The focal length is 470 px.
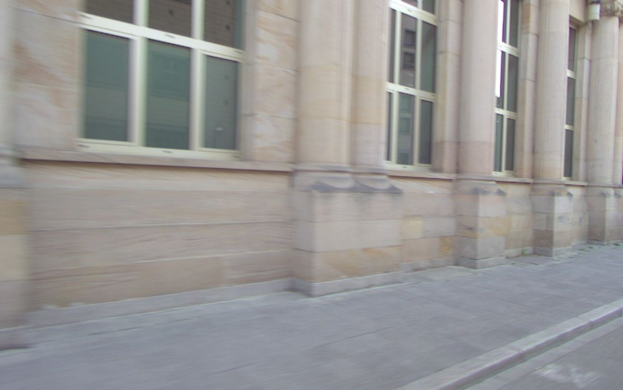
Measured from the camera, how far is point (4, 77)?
12.4ft

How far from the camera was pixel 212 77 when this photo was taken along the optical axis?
5.58 meters

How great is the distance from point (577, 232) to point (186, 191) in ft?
32.3

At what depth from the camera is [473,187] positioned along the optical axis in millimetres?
7923

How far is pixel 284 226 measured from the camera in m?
5.80

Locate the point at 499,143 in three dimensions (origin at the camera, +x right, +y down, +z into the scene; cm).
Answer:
(385, -101, 956)

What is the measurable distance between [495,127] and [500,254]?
2141mm

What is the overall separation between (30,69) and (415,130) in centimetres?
568

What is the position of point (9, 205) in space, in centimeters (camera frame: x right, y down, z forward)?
(-233, 8, 365)

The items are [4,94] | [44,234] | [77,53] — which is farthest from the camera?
[77,53]

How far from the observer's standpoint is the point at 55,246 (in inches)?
166

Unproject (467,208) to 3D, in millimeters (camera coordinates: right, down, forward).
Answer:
(2663, 216, 8014)

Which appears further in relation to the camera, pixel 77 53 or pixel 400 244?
pixel 400 244

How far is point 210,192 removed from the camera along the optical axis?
17.2 feet

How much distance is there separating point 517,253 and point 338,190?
17.5 ft

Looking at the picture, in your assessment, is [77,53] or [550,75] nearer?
[77,53]

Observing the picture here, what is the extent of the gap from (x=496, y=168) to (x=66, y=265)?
8011 millimetres

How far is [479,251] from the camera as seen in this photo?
7824 mm

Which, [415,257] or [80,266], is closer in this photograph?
[80,266]

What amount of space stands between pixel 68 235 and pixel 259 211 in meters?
2.06

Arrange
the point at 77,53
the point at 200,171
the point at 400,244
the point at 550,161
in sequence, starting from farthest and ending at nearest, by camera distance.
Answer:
the point at 550,161 → the point at 400,244 → the point at 200,171 → the point at 77,53

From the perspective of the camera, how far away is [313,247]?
18.5 feet

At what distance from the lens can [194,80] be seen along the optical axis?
18.0 feet
